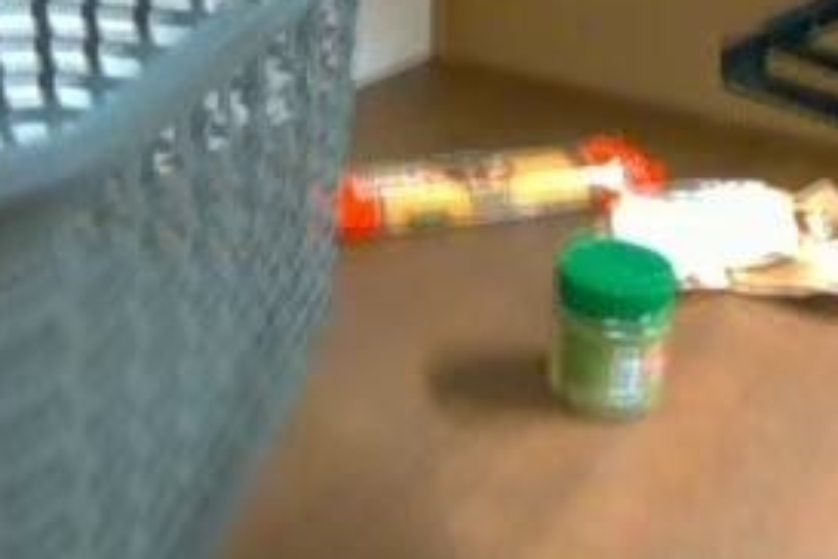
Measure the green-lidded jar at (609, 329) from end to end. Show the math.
True size ~ 9.8 cm
Edge pixels: (597, 412), (622, 242)
Apparent size = sqrt((622 - 597)**2 + (412 - 242)**2) = 172 px
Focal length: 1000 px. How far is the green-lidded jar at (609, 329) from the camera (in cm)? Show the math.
Distance = focal length * true size / apparent size = 1000 * 9.8 / 172 = 57.0 cm
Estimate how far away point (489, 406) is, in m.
0.578
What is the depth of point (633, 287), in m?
0.541
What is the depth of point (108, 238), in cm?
27.6
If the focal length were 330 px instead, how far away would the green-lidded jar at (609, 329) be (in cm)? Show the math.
Distance = focal length * true size / apparent size = 330 * 9.8 / 172 = 18.8 cm
